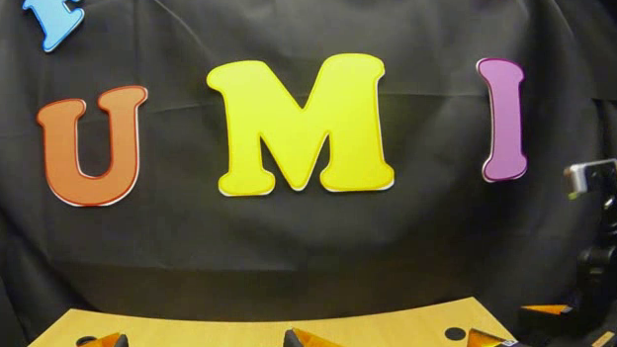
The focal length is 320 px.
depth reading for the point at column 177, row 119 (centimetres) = 57.7
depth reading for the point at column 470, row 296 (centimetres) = 70.8
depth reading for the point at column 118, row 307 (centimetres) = 57.6
